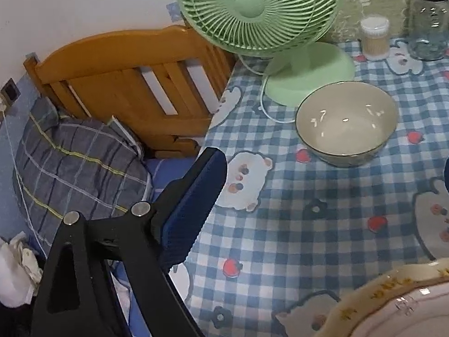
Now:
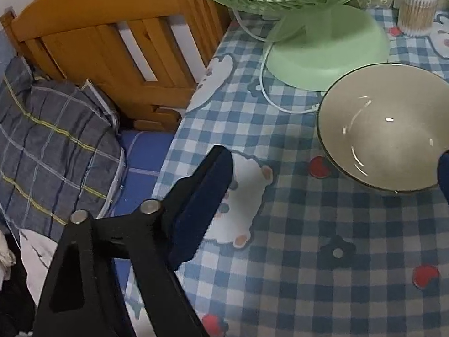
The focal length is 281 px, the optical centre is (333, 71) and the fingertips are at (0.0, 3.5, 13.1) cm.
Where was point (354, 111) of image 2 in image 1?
[319, 117]
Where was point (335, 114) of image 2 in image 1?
[308, 120]
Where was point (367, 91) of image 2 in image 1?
[326, 103]
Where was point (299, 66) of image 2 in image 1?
[288, 90]
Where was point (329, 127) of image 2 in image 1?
[305, 129]
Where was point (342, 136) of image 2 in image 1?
[313, 131]
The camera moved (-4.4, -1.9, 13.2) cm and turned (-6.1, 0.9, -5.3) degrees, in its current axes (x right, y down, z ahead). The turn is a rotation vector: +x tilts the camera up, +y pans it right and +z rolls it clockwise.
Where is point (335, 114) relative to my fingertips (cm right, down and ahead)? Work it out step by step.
Match in image 1: (308, 120)
Lens distortion: small
Without the rotation = (308, 120) rotated by (6.1, -0.9, 5.3) degrees = (301, 87)
Parallax in x = 301 − 335 = -34 px
Pixels from centre = 301 − 333 = -32 px
Depth = (focal length × move right − pixels from centre × move ahead) ÷ parallax = (281 × (-4.4) − (-32) × 13.2) ÷ (-34) = (-1236.4 − (-422.4)) ÷ (-34) = -814 ÷ (-34) = 23.9 cm
Right of the camera = (x − centre x) × depth ÷ focal length = (335 − 333) × 23.9 ÷ 281 = 0.2 cm
Down from the camera = (y − centre y) × depth ÷ focal length = (114 − 71) × 23.9 ÷ 281 = 3.7 cm
Offset = (right, down, depth) − fingertips = (0.2, 3.7, 23.9) − (0.0, 3.5, 13.1) = (0.2, 0.2, 10.8) cm
Between the fingers? no
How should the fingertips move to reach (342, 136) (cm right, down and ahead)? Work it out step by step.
Match in image 1: (313, 131)
Lens distortion: small
Without the rotation = (313, 131) rotated by (6.1, -0.9, 5.3) degrees = (305, 98)
Parallax in y = 98 − 136 = -38 px
Pixels from centre = 98 − 71 = 27 px
Depth = (focal length × move down − pixels from centre × move ahead) ÷ parallax = (281 × (-1.9) − 27 × 13.2) ÷ (-38) = (-533.9 − 356.4) ÷ (-38) = -890.3 ÷ (-38) = 23.4 cm
Right of the camera = (x − centre x) × depth ÷ focal length = (342 − 333) × 23.4 ÷ 281 = 0.7 cm
Down from the camera = (y − centre y) × depth ÷ focal length = (136 − 71) × 23.4 ÷ 281 = 5.4 cm
Offset = (right, down, depth) − fingertips = (0.7, 5.4, 23.4) − (0.0, 3.5, 13.1) = (0.7, 1.9, 10.3) cm
Between the fingers? no
